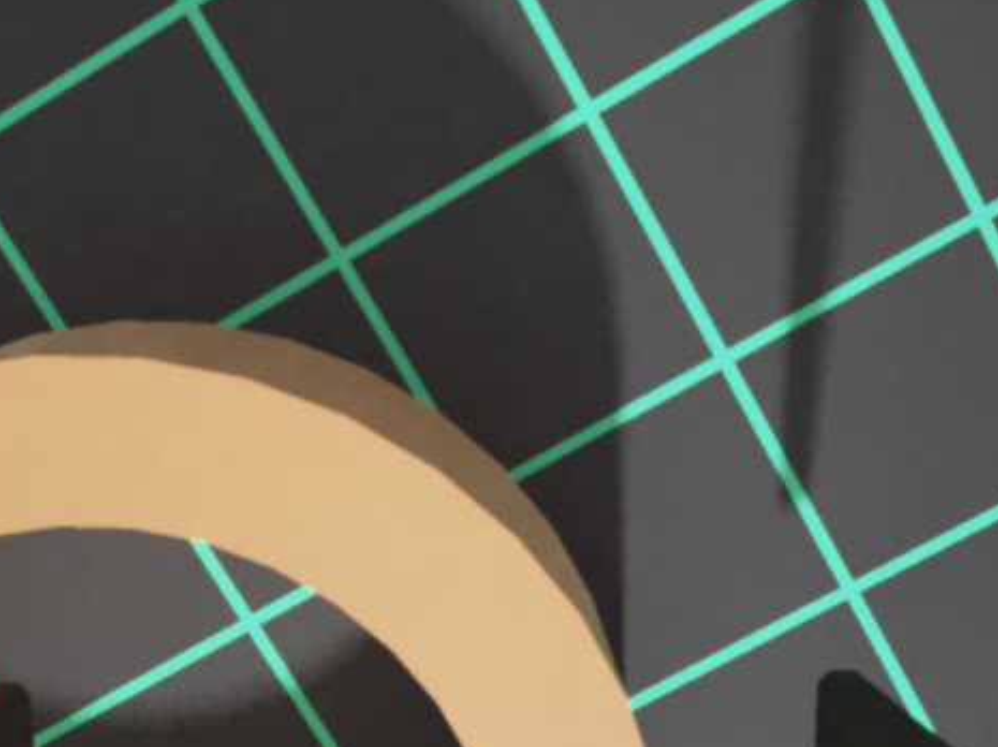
What's the sideways correction so the jaws line up with the roll of tape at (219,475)?
=> 0.018 meters left
Which way is pixel (769,13), left or right of the gripper jaws?
(A) left
(B) right
=> B
Forward distance along the gripper's pointing direction, fingertips to pixel (769,13)?
=> 0.012 meters
